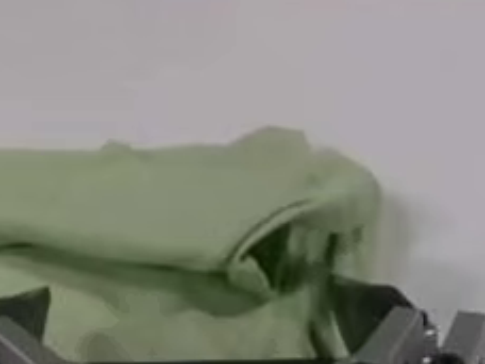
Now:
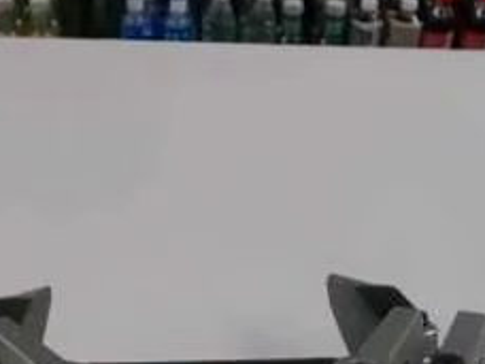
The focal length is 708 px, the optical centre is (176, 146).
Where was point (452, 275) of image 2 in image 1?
out of view
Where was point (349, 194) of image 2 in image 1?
[403, 130]
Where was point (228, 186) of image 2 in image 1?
[281, 121]
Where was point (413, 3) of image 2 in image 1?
out of view
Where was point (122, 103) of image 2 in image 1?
[172, 43]
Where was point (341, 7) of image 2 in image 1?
out of view
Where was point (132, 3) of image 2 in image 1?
out of view
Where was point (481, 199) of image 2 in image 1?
out of view
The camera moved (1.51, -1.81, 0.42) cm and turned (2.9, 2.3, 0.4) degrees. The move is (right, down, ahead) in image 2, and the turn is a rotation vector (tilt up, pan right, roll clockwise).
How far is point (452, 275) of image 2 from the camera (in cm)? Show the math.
Same point in image 1: out of view, so can't triangulate
Depth by eye ~ 36.9 cm
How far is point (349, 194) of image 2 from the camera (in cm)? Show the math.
Same point in image 1: (403, 130)
Lens distortion: small
With the camera's turn undone = (403, 130) rotated by (-2.9, -2.3, -0.4) degrees = (372, 164)
Disparity in y = 164 - 194 = -30 px
Pixels from centre = 164 - 146 = 18 px
Depth = (focal length * move down - pixels from centre * move ahead) / disparity = (708 * (-1.81) - 18 * 0.42) / (-30) = (-1281.48 - 7.56) / (-30) = -1289.04 / (-30) = 43.0 cm
